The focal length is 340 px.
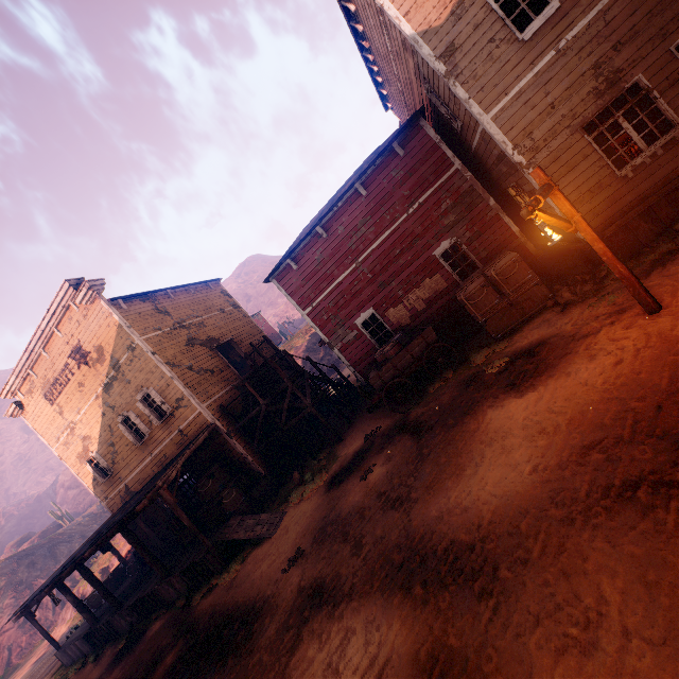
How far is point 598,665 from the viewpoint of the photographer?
9.45ft

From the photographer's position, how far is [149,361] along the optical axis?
14.9m

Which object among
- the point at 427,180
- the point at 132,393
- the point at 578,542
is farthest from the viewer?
the point at 132,393

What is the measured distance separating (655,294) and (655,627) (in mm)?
6115

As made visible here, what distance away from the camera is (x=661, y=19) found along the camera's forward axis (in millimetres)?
7121

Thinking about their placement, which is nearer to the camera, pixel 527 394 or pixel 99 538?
pixel 527 394

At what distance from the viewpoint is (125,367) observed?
15.4m

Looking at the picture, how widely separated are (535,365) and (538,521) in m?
4.20

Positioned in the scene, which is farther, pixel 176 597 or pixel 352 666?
pixel 176 597

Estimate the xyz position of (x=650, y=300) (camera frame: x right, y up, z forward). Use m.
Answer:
(5.55, 0.69, 6.05)

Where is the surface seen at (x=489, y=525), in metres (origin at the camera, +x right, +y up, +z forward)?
(2.19, -2.72, 4.96)

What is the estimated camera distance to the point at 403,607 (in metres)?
4.89

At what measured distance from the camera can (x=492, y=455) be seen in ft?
20.4

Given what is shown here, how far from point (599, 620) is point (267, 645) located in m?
6.01

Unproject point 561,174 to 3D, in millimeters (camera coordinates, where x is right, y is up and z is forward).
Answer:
(5442, 4039, 8312)

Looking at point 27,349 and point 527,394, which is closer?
point 527,394

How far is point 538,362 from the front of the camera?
7.74 metres

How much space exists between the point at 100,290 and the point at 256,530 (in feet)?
39.0

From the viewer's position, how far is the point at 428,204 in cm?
1195

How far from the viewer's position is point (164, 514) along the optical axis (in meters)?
17.4

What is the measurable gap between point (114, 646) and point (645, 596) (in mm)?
19024

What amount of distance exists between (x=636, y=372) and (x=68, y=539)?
208ft

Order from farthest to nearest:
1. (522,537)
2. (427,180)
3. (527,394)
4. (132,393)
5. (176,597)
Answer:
(132,393) → (176,597) → (427,180) → (527,394) → (522,537)
